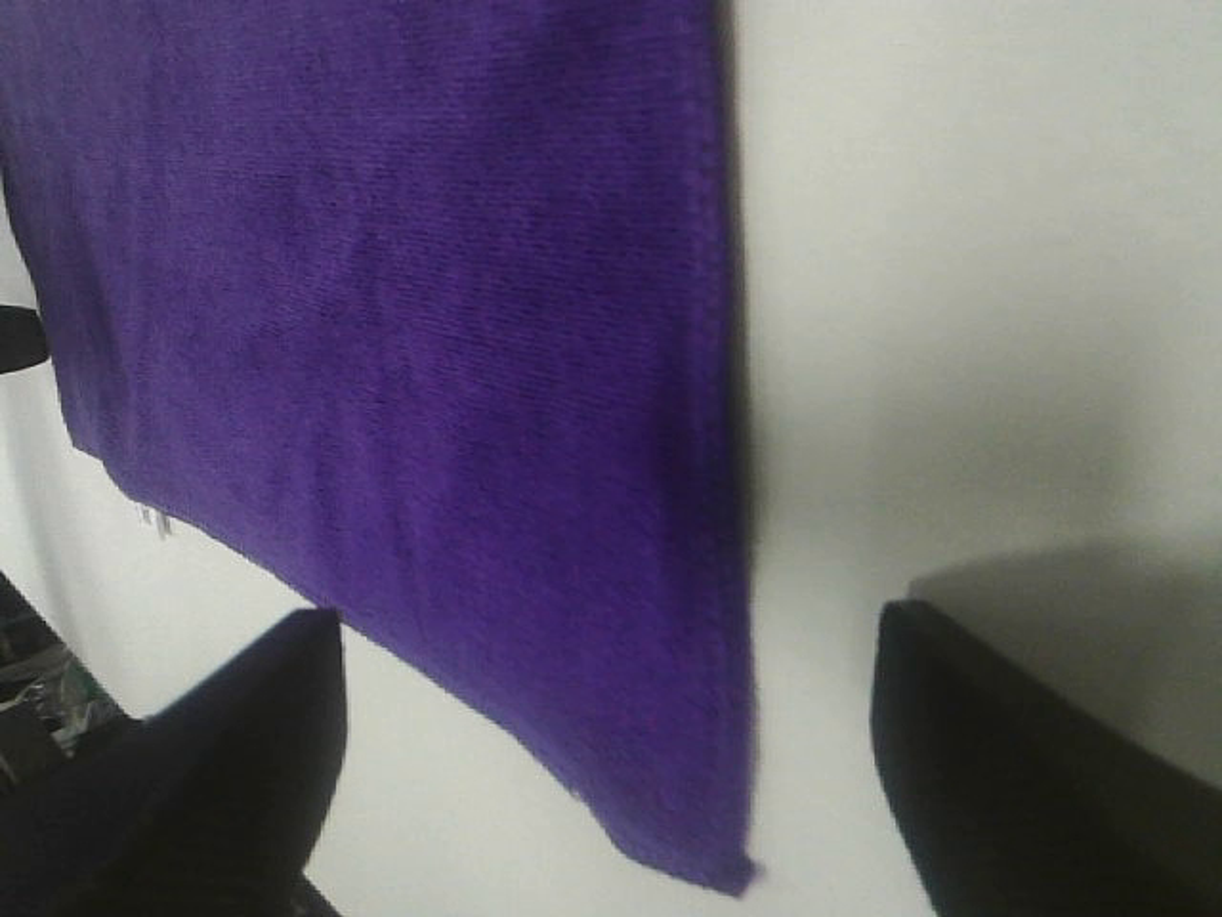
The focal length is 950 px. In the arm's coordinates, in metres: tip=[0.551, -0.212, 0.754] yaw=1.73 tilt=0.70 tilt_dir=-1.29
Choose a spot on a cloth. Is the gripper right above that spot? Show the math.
Cloth: pixel (379, 262)
Going straight down, the gripper lands at: (715, 590)
Error right in the picture: about -0.085 m
Error up in the picture: about 0.030 m
Picture right, in the arm's axes = (cos(yaw), sin(yaw)) = (cos(1.73), sin(1.73)) = (-0.159, 0.987)
Picture up, in the arm's axes = (-sin(yaw), cos(yaw)) = (-0.987, -0.159)
Move = error right * picture right + error up * picture up = -0.085 * (-0.159, 0.987) + 0.030 * (-0.987, -0.159) = (-0.016, -0.089) m
Goal = tip + move = (0.551, -0.212) + (-0.016, -0.089) = (0.535, -0.301) m
Length of the move = sqrt((-0.016)^2 + (-0.089)^2) = 0.090 m
Lined up (within 0.02 m)? 0.090 >= 0.02, so no
